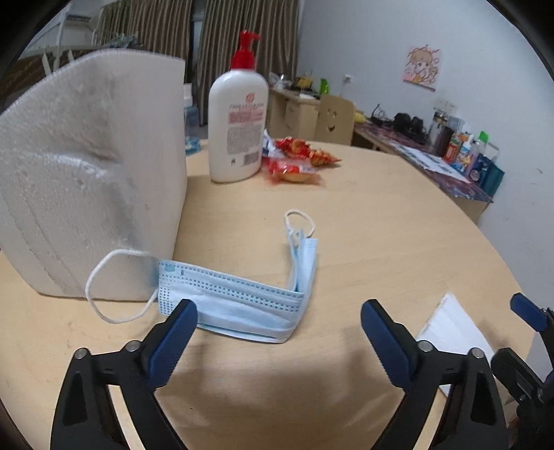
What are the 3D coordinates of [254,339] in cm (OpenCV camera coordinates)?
(-1.5, 6.2, 12.4)

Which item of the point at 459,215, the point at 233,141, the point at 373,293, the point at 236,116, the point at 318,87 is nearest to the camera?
the point at 373,293

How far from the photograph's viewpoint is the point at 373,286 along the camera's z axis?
0.571ft

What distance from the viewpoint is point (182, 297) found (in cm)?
12.0

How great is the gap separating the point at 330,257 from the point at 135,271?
160 millimetres

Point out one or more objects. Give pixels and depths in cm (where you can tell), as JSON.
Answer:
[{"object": "folded blue face mask", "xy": [242, 294], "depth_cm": 11.5}, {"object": "white foam block", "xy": [94, 173]}, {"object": "white pump bottle", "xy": [239, 128], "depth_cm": 21.9}]

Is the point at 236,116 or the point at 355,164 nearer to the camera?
the point at 236,116

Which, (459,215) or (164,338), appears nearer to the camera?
(164,338)

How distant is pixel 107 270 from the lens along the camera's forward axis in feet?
0.339

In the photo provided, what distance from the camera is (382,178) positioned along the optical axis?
14.10 inches

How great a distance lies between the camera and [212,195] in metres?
0.242

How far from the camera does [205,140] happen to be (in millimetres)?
380

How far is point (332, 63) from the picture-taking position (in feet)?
5.333

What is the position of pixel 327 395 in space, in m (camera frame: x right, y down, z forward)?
(0.031, 0.097, 0.106)

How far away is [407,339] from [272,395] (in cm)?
8.5

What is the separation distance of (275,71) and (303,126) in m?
2.121

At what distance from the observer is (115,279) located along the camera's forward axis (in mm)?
111

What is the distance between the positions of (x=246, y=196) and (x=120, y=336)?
0.197m
